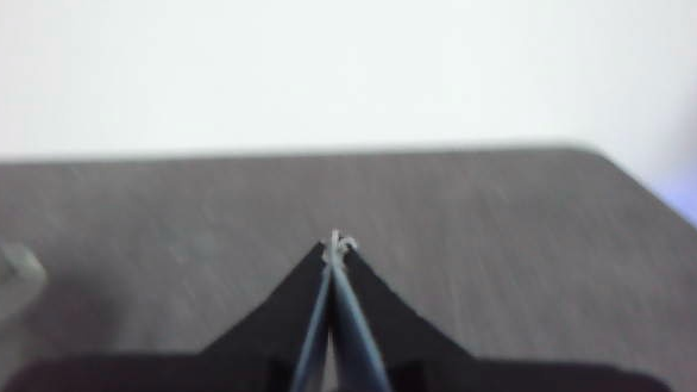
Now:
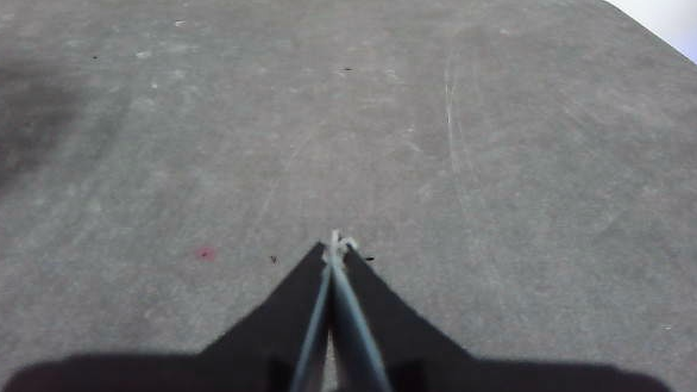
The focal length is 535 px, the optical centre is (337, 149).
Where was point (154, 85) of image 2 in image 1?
[193, 290]
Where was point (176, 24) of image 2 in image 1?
[209, 218]
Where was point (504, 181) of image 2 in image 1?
hidden
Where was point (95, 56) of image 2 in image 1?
[142, 263]
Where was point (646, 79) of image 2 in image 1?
[635, 236]
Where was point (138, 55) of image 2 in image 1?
[178, 257]
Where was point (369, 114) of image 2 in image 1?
hidden
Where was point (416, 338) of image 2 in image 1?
on the gripper
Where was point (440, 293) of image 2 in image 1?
out of view
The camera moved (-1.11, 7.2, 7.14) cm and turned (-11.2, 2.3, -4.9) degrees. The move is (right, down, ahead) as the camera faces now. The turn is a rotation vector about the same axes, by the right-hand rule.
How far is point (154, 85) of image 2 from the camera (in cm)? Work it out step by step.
Match in image 1: (193, 290)
Lens distortion: small
With the camera's turn undone = (193, 290) rotated by (11.2, -2.3, 4.9) degrees = (167, 170)
Shift in y = 170 - 85 = 85 px
Pixels from centre = 170 - 149 = 21 px
Depth = (focal length * move down - pixels from centre * move ahead) / shift = (535 * 7.2 - 21 * 7.14) / 85 = (3852 - 149.94) / 85 = 3702.06 / 85 = 43.6 cm
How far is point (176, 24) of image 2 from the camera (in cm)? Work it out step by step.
Match in image 1: (209, 218)
Lens distortion: small
With the camera's turn undone = (209, 218) rotated by (11.2, -2.3, 4.9) degrees = (186, 101)
Shift in y = 101 - 24 = 77 px
Pixels from centre = 101 - 149 = -48 px
Depth = (focal length * move down - pixels from centre * move ahead) / shift = (535 * 7.2 - (-48) * 7.14) / 77 = (3852 - (-342.72)) / 77 = 4194.72 / 77 = 54.5 cm
